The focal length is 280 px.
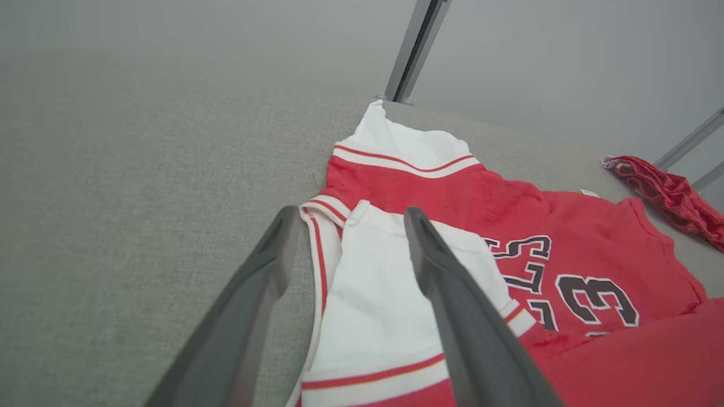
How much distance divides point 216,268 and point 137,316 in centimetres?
4.6

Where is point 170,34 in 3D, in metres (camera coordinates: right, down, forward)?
(-0.405, -0.329, 0.569)

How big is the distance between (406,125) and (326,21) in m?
0.376

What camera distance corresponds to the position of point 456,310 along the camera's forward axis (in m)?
0.066

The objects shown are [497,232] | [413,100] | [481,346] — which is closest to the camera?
[481,346]

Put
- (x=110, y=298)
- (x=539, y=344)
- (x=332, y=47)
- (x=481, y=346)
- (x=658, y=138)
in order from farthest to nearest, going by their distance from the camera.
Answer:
1. (x=658, y=138)
2. (x=332, y=47)
3. (x=539, y=344)
4. (x=110, y=298)
5. (x=481, y=346)

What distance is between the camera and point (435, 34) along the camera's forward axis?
2.100 feet

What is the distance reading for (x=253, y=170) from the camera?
24.0 cm

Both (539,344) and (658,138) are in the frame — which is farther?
(658,138)

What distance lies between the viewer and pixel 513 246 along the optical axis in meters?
0.245

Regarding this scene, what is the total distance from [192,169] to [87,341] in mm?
133

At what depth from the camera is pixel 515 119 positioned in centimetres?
82.1

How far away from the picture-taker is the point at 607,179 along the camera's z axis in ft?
1.378

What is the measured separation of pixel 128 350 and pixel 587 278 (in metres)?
0.345

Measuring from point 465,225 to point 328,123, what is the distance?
0.623ft

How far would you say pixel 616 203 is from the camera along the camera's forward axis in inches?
14.35

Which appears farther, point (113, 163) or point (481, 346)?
point (113, 163)

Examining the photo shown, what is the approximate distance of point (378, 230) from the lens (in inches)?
8.57

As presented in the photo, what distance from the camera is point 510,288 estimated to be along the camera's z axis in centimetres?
21.4

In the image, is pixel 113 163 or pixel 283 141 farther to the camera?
pixel 283 141

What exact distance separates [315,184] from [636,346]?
0.277 meters

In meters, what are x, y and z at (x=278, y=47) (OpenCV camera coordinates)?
(-0.188, -0.319, 0.614)

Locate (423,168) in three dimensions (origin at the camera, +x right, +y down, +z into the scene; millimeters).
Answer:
(62, -23, 282)
